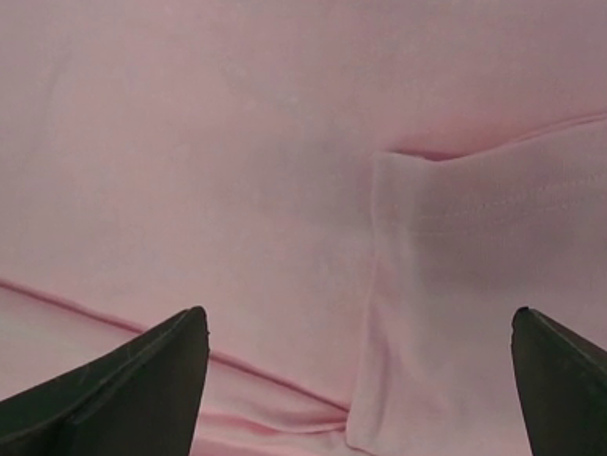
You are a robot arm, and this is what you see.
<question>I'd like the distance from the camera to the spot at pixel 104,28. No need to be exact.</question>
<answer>About 22cm.</answer>
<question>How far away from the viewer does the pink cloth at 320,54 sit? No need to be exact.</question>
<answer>The depth is 19cm.</answer>
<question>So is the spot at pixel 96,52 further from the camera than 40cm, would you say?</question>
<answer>No.</answer>
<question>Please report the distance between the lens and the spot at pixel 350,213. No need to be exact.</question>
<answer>Maybe 20cm.</answer>
